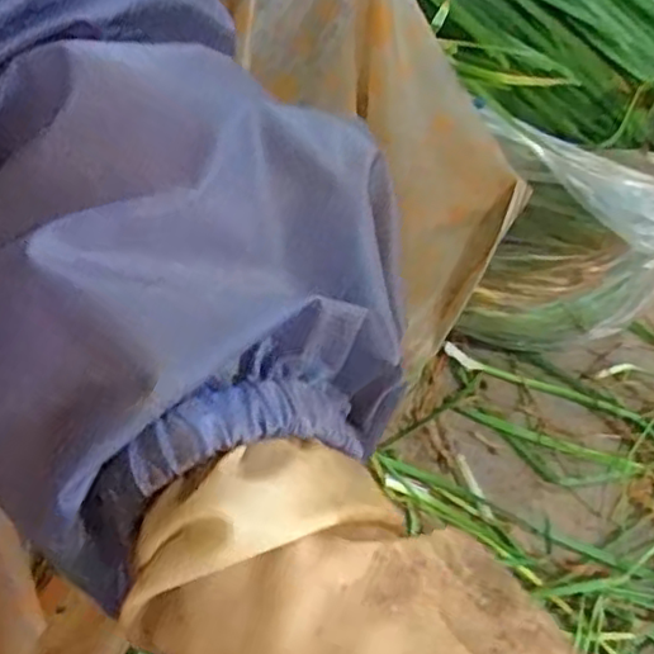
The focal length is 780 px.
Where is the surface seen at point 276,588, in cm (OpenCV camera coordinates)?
(-0.9, 4.5, 13.4)

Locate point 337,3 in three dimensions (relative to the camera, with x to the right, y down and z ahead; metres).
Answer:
(0.004, -0.132, 0.315)

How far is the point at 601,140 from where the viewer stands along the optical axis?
1.520 feet

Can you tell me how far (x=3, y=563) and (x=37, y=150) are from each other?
0.564 ft

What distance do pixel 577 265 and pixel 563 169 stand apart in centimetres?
11.5

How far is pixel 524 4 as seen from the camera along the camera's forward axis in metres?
0.478

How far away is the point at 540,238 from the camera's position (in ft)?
1.665

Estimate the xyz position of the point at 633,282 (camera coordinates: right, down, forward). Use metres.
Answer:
(0.246, -0.037, 0.645)

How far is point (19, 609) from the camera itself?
277 mm

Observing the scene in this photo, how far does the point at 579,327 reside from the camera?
0.658 meters

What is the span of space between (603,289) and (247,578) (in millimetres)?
560

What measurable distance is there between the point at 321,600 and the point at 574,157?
378mm

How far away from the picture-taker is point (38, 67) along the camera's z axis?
182 mm

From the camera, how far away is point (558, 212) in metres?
0.477

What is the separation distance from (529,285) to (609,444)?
19.4cm

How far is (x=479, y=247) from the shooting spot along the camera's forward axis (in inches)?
18.63

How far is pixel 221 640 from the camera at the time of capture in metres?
0.134

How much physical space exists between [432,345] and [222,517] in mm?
361
